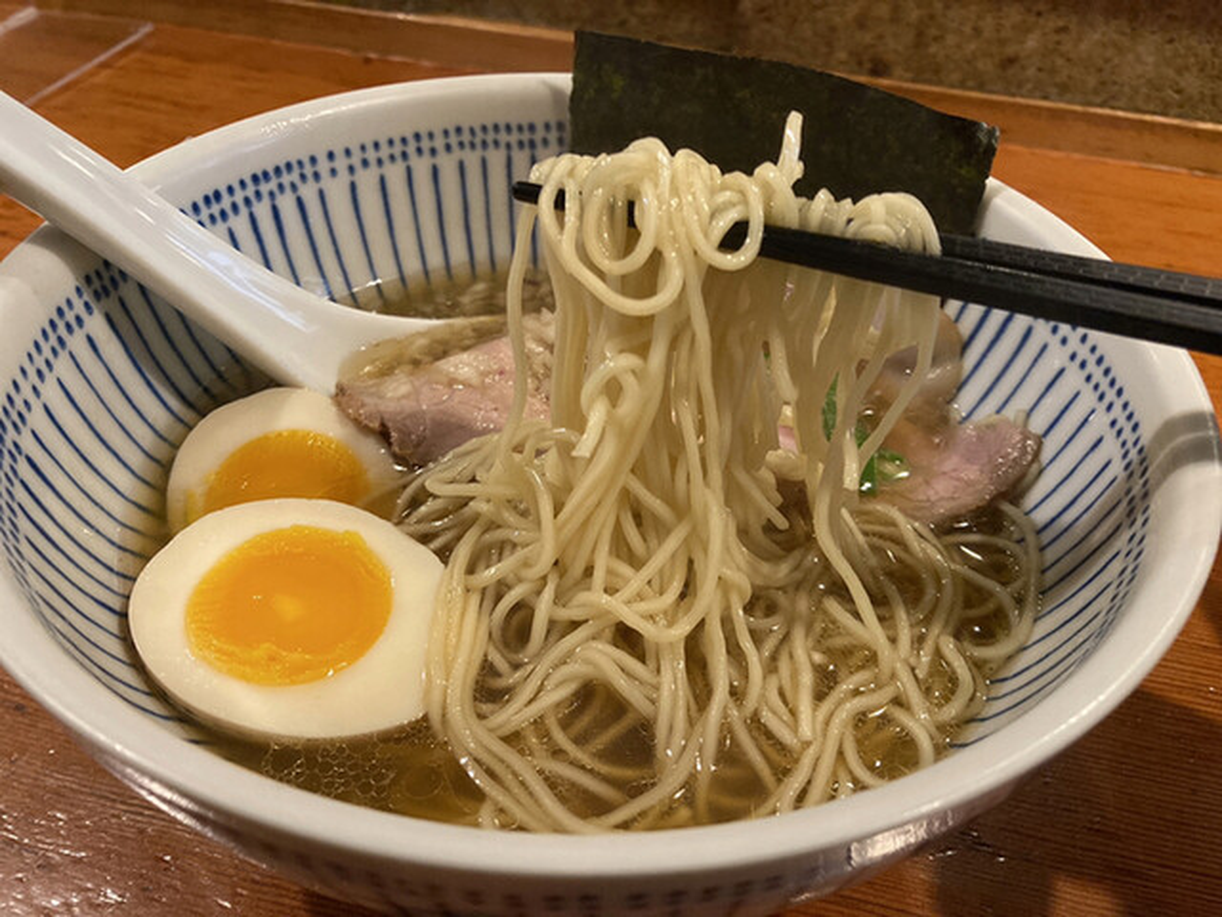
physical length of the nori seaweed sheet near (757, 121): 89 millimetres
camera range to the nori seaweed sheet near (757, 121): 306 millimetres
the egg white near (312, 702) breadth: 40 millimetres
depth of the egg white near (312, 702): 241 millimetres
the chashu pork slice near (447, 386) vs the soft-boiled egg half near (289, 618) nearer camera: the soft-boiled egg half
